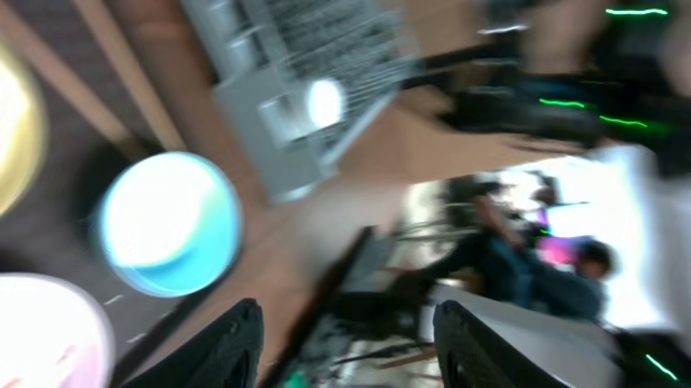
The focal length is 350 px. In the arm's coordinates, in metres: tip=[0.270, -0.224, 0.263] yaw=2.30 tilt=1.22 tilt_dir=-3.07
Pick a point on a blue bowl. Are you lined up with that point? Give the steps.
Blue bowl: pixel (176, 276)
Spot straight below the gripper: left of the image
Offset right in the image ≈ 0.113 m
Offset up in the image ≈ 0.044 m
Image right, in the arm's axes = (cos(yaw), sin(yaw)) = (cos(2.30), sin(2.30)) = (-0.666, 0.746)
Image up, in the arm's axes = (-sin(yaw), cos(yaw)) = (-0.746, -0.666)
Move = offset right * image right + offset up * image up = 0.113 * (-0.666, 0.746) + 0.044 * (-0.746, -0.666) = (-0.108, 0.055) m
Target = tip + move = (0.270, -0.224) + (-0.108, 0.055) = (0.162, -0.169) m
Distance to move = sqrt((-0.108)^2 + 0.055^2) = 0.121 m
Lined up (within 0.02 m)? 0.121 >= 0.02, so no
